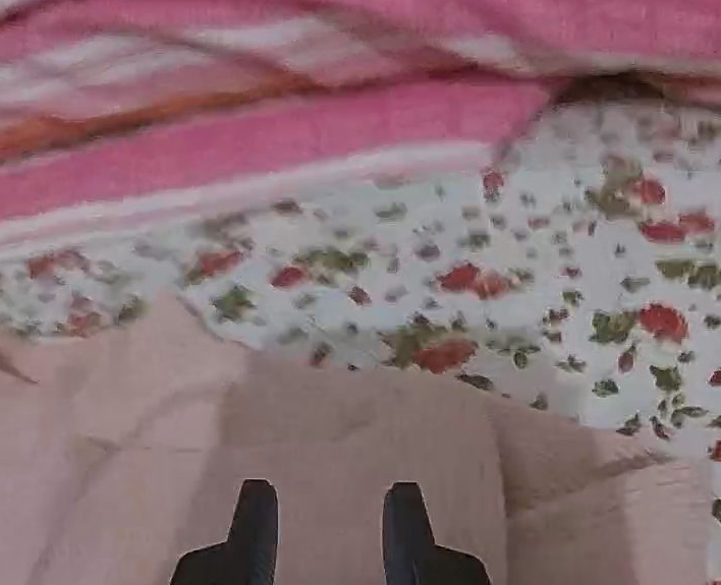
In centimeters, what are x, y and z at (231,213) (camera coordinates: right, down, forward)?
(-7.1, -4.4, 34.1)

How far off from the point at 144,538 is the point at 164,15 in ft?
1.006

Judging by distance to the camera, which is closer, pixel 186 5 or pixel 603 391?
pixel 603 391

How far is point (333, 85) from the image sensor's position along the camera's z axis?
373mm

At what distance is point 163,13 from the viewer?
0.342 metres

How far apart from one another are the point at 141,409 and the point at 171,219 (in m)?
0.174

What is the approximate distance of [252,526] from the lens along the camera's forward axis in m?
0.093

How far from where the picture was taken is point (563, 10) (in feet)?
1.000

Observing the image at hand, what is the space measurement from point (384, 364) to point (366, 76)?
0.205m

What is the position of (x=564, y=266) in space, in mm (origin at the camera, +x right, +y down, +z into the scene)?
(87, -12, 259)

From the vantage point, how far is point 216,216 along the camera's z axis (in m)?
0.343

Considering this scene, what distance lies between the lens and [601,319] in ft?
0.753

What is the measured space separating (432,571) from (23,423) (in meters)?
0.185

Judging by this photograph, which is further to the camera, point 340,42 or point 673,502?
point 340,42

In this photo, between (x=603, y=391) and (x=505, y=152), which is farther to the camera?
(x=505, y=152)

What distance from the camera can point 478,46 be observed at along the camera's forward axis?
32.7 centimetres

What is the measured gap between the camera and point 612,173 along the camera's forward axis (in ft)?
1.002

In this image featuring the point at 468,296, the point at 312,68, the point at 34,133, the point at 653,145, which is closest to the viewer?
the point at 468,296

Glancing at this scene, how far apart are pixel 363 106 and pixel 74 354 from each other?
0.217 m

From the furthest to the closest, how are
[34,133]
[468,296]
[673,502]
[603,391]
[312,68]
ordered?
[34,133] → [312,68] → [468,296] → [603,391] → [673,502]

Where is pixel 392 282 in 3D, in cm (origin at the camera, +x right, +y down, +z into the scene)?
(1.4, -0.4, 27.1)

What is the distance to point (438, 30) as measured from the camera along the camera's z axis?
0.321 metres

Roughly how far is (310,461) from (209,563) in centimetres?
8.7
